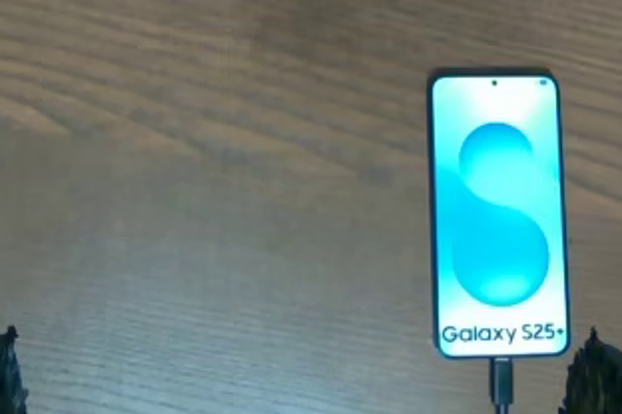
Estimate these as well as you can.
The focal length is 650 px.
[request] Length of the phone (longest side)?
[reply] 159 millimetres
[request] Hey, how wide's the phone?
[reply] 77 millimetres
